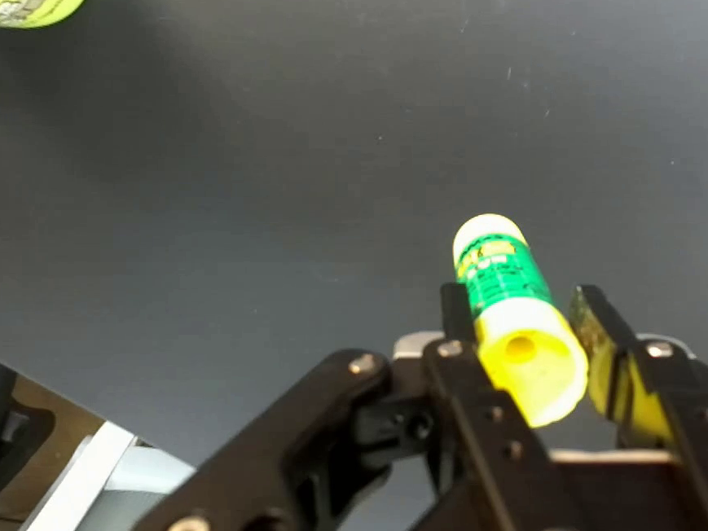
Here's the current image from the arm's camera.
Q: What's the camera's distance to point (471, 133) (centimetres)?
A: 31.4 cm
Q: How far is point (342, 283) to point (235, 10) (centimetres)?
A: 15.6 cm
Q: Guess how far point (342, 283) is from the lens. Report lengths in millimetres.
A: 353 mm
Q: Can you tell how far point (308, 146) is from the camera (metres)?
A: 0.328 m
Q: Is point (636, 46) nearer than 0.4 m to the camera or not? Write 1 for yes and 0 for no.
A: 1
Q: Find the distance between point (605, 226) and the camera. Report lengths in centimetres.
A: 32.1 cm
